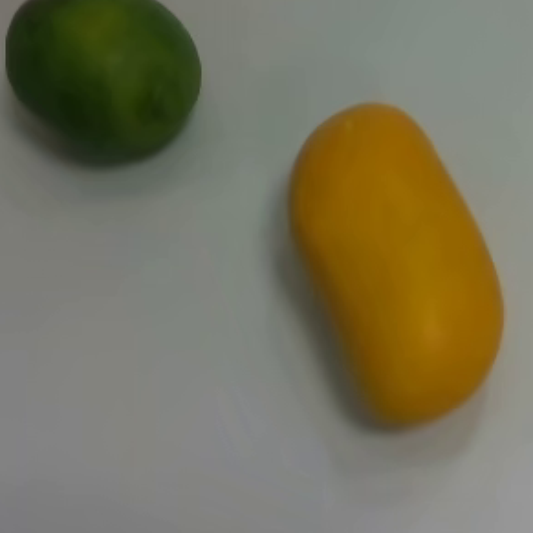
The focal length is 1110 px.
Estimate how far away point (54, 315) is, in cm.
32.3
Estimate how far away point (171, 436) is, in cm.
31.2
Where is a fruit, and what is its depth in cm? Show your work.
Location: (387, 235)
Edge pixels: (337, 113), (457, 403)
Size in pixels = sqrt((457 - 337)^2 + (403 - 113)^2) = 314 px
True size ≈ 8.8 cm
Distance from the camera = focal length * true size / size in pixels = 1110 * 8.8 / 314 = 31.1 cm
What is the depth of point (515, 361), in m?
0.325
